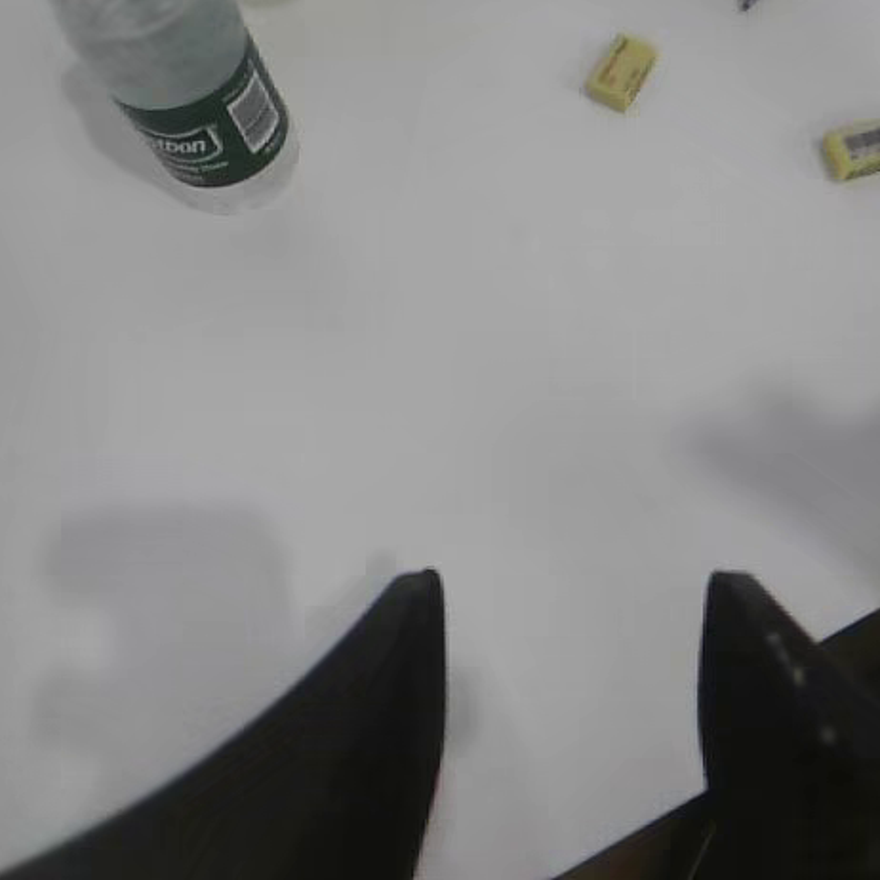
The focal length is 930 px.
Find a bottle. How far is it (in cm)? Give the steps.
Location: (160, 33)
Edges: (119, 102), (250, 36)
Apparent size = √((250 − 119)² + (102 − 36)²) = 147 px
Actual size ≈ 5.4 cm
Distance = focal length × actual size / apparent size = 930 × 5.4 / 147 = 34.2 cm
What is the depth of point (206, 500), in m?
0.37
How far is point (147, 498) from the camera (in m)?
0.37
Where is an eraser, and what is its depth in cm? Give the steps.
Location: (618, 79)
Edges: (603, 104), (638, 40)
Apparent size = √((638 − 603)² + (104 − 40)²) = 73 px
Actual size ≈ 3.4 cm
Distance = focal length × actual size / apparent size = 930 × 3.4 / 73 = 43.3 cm
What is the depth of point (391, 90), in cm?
43.9
